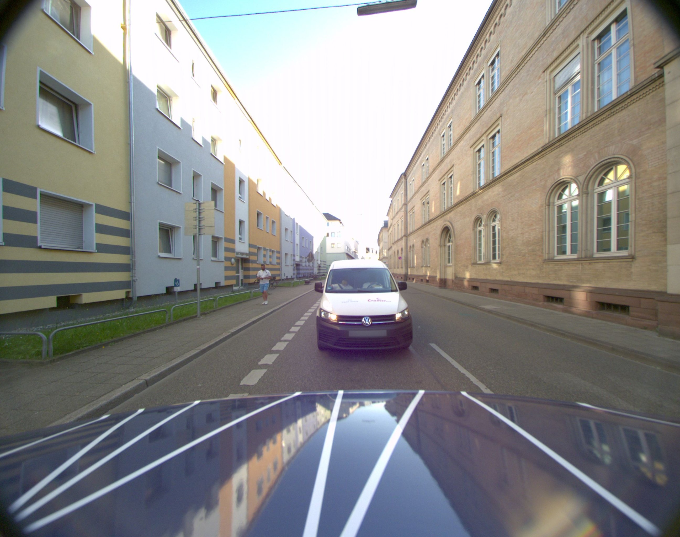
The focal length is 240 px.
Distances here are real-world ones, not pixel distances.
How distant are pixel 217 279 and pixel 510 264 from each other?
14464mm

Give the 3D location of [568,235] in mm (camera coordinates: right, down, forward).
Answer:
(7659, -1214, 8043)

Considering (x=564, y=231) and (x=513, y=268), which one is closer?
(x=564, y=231)

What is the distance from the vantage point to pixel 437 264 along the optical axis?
20.0m

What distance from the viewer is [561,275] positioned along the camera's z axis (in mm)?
8106

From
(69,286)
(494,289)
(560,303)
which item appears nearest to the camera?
(69,286)

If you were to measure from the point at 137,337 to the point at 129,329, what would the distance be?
572 mm

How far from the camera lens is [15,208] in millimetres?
5087

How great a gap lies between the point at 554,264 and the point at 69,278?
14522mm

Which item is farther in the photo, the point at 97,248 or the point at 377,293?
the point at 97,248

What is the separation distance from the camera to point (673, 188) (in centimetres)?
495

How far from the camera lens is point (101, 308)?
23.2ft

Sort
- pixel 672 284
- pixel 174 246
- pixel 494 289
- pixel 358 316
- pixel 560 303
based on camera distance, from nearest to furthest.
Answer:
pixel 358 316 < pixel 672 284 < pixel 560 303 < pixel 174 246 < pixel 494 289

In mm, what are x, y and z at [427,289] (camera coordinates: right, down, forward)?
(6821, 1424, 18924)

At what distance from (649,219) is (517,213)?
4.73 meters

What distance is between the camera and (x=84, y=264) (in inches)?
255

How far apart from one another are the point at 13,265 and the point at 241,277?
37.8 ft

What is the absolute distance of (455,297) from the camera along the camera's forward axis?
1342 centimetres

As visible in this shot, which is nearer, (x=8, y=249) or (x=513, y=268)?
(x=8, y=249)

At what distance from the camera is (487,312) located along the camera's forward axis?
9200 millimetres

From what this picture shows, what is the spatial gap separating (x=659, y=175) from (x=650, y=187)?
26cm

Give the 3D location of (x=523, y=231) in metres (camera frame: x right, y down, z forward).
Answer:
(7.54, -1.63, 9.90)

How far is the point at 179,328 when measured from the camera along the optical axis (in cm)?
648
